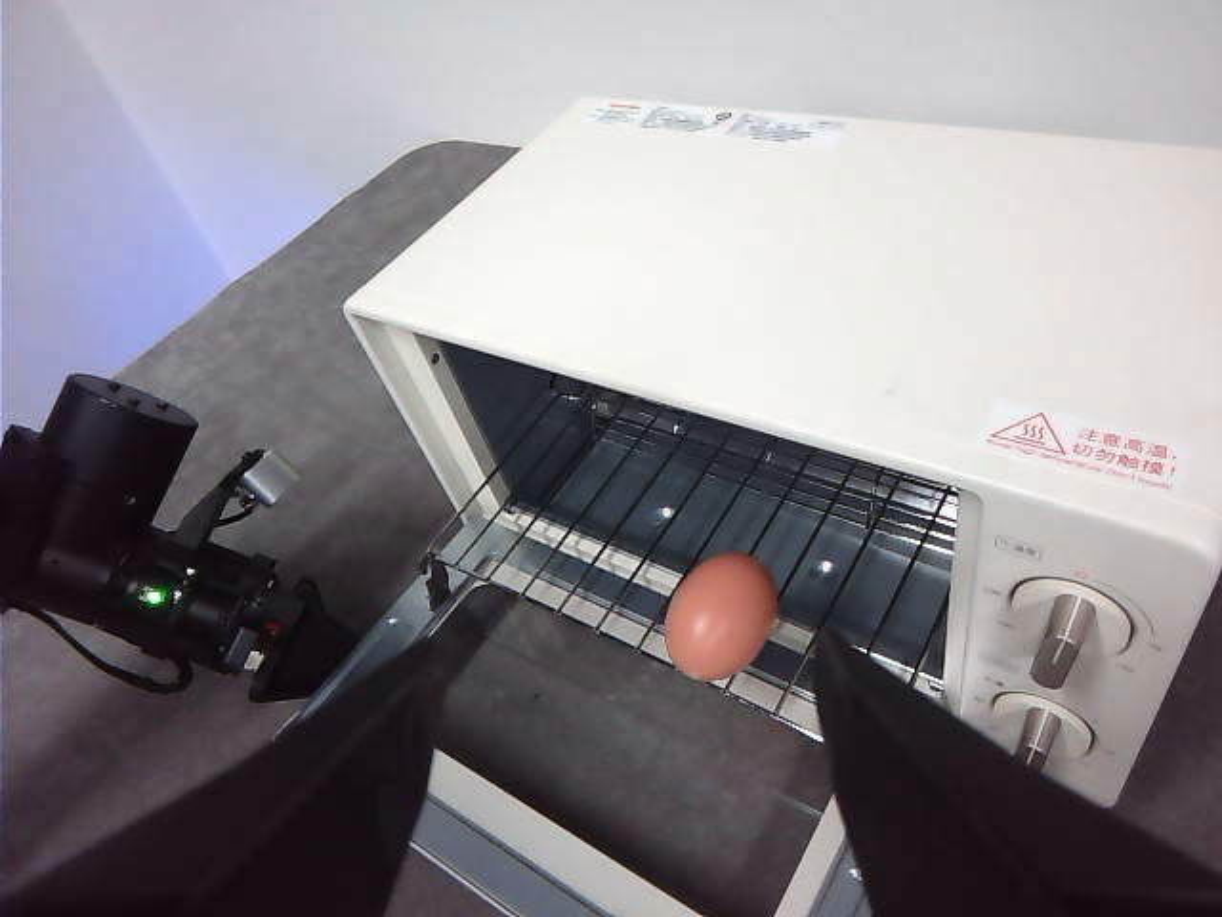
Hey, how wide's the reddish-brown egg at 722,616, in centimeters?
about 4cm

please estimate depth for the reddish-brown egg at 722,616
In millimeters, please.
about 375mm

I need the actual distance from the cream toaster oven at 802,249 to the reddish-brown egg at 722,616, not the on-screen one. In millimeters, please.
about 160mm

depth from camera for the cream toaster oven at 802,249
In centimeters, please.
about 36cm

